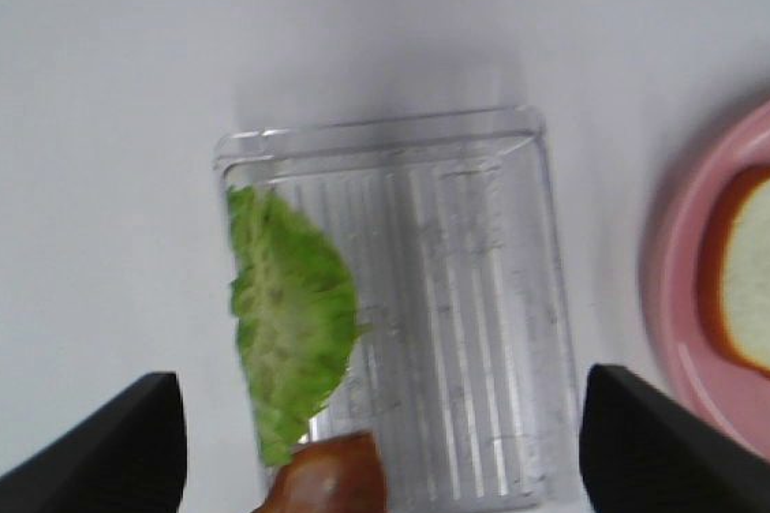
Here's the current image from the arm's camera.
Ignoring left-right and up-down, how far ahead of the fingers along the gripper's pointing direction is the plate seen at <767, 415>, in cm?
About 17.0 cm along the axis.

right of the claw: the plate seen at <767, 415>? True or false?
true

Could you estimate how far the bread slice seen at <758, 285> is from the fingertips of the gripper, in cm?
I estimate 24.6 cm.

